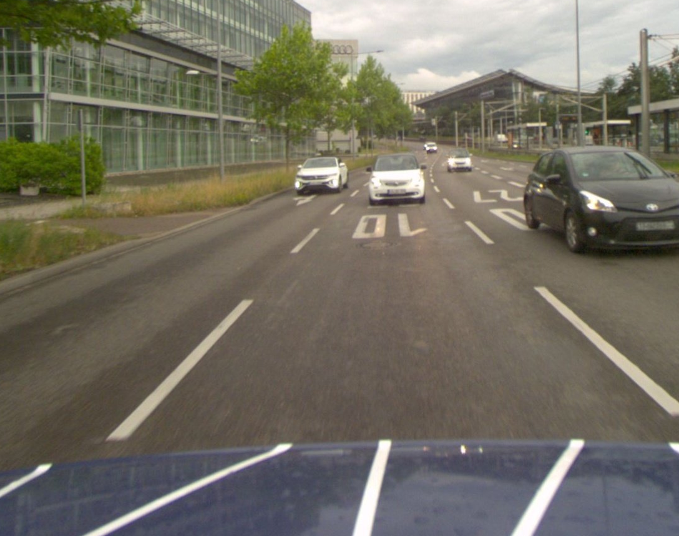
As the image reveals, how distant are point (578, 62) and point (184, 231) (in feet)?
100

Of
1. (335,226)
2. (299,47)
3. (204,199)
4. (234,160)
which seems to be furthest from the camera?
(234,160)

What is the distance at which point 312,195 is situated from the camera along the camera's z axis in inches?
911

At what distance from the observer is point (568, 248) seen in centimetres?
803

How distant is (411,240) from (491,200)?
7429 mm

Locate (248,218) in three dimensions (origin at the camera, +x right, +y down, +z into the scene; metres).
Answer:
(-2.53, -1.45, 16.28)

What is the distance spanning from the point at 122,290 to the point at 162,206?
373 inches

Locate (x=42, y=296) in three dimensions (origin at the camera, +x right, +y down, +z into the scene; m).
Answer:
(-3.84, 0.30, 7.99)

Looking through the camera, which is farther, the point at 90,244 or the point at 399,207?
the point at 399,207

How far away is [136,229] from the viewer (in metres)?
14.2

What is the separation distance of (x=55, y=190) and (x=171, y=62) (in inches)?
764

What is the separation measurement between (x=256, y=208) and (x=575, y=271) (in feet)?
44.4

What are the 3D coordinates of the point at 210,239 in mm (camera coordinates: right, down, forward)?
(-2675, -662, 12390)

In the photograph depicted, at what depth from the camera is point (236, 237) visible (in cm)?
1247

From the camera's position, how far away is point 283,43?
107 feet

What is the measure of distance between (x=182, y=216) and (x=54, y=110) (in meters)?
17.7

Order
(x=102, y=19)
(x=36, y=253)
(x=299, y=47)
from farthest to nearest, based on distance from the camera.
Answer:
(x=299, y=47) > (x=102, y=19) > (x=36, y=253)

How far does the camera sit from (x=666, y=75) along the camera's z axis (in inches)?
2574

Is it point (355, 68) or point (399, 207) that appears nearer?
point (399, 207)

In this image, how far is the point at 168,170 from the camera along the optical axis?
39433 mm

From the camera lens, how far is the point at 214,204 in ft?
61.5

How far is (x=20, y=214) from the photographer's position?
17.7 m
